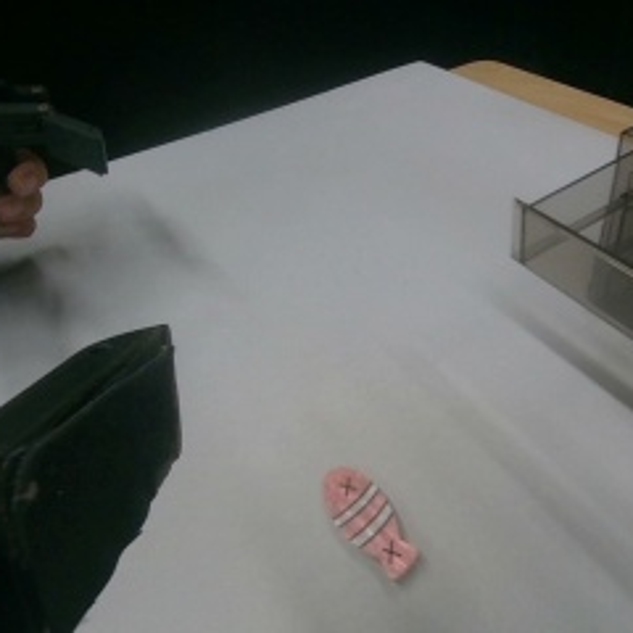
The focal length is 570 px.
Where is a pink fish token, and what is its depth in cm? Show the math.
Location: (365, 520)
Edges: (350, 540), (387, 502)
Size in pixels = sqrt((387 - 350)**2 + (540 - 502)**2) = 53 px
Real size ~ 2.1 cm
Distance = focal length * real size / size in pixels = 570 * 2.1 / 53 = 22.6 cm
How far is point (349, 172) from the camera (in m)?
0.458
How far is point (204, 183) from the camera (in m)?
0.463
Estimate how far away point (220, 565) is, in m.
0.228
